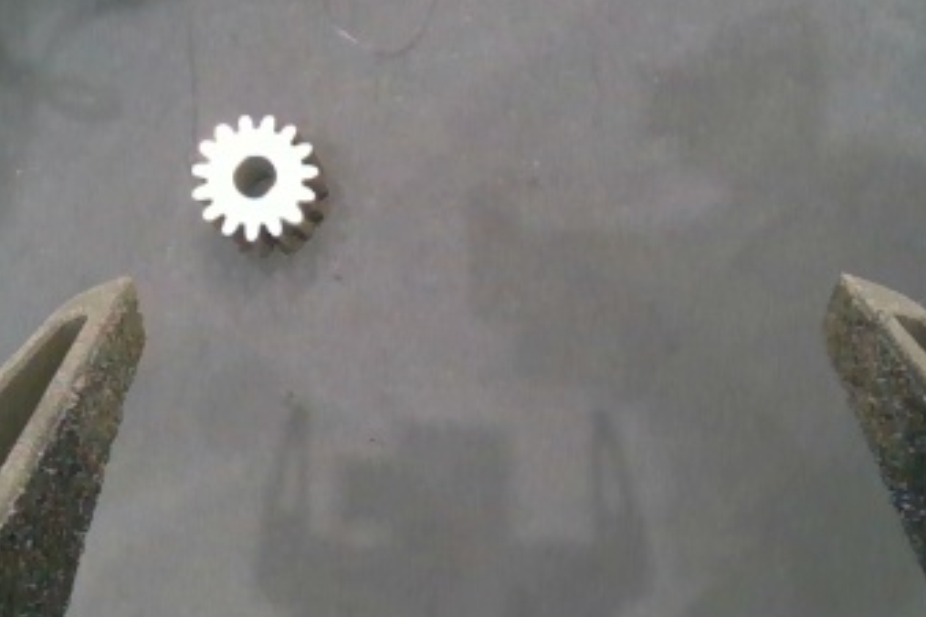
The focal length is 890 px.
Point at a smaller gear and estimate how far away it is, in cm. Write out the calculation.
Position in the image: (264, 190)
Edge pixels: (215, 137), (310, 232)
Apparent size = sqrt((310 - 215)^2 + (232 - 137)^2) = 134 px
Physical size ≈ 4.4 cm
Depth = focal length * physical size / apparent size = 890 * 4.4 / 134 = 29.2 cm
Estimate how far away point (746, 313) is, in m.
0.31
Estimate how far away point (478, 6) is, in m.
0.32
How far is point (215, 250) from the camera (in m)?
0.32
